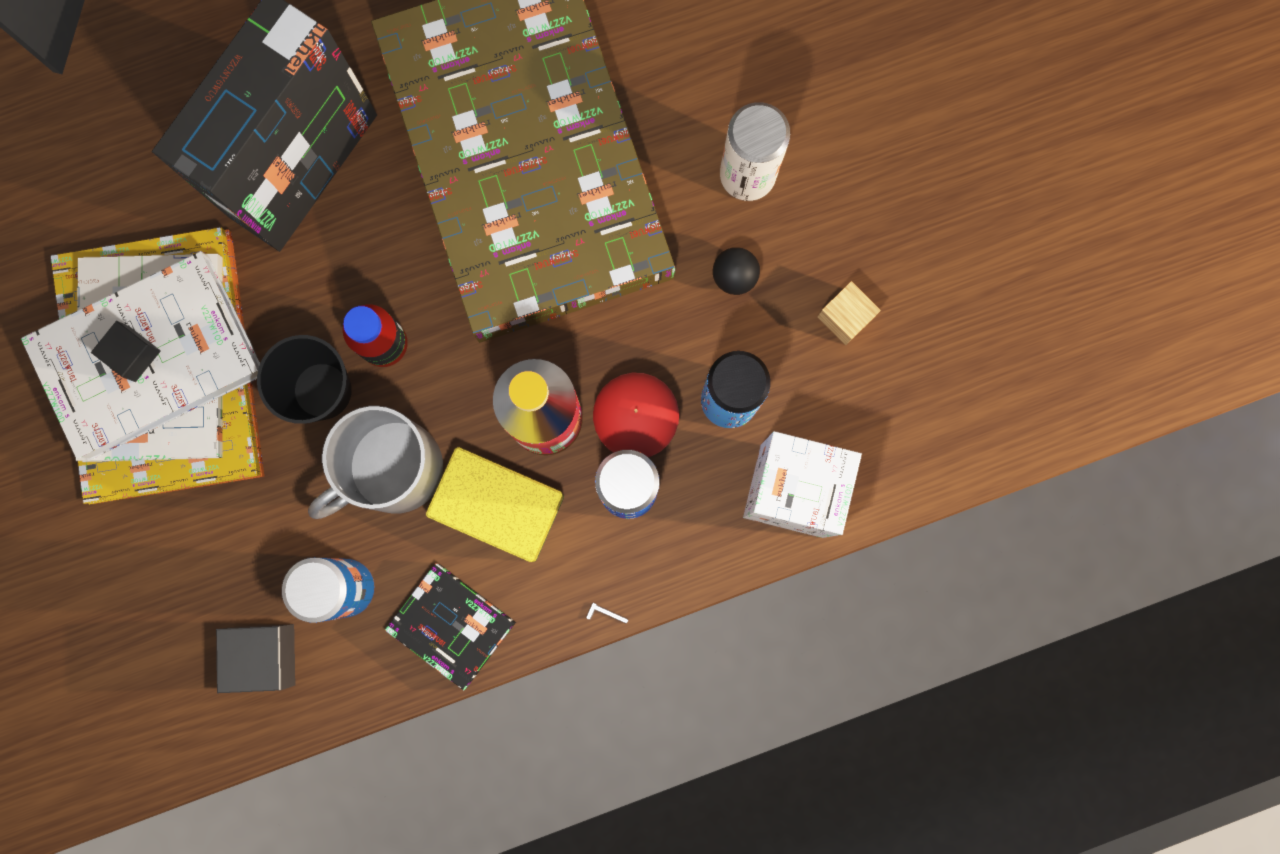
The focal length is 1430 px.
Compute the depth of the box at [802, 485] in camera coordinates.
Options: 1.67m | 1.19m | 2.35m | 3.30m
1.19m

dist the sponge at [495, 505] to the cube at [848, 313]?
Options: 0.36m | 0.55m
0.36m

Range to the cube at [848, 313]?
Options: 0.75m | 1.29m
1.29m

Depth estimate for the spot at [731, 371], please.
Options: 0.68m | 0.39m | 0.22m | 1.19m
1.19m

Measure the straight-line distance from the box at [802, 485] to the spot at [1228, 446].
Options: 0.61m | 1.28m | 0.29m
1.28m

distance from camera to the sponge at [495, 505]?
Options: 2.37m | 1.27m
1.27m

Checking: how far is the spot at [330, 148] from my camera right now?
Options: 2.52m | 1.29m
1.29m

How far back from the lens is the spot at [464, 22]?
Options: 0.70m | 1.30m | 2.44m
1.30m

